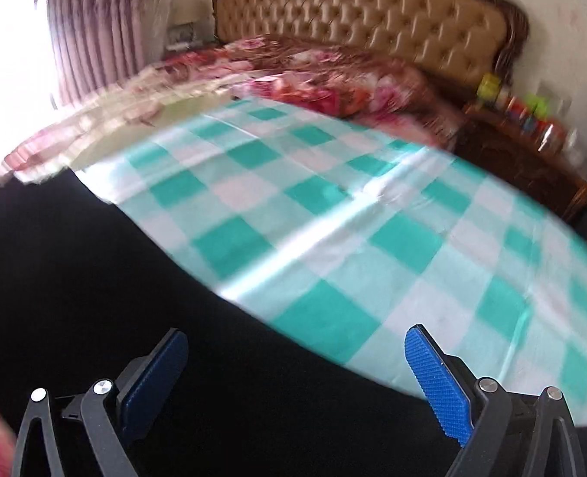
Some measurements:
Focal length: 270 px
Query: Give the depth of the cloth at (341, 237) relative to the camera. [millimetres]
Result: 235 mm
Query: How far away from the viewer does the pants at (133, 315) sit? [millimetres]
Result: 166 mm
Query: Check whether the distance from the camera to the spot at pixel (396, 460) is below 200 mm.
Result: yes
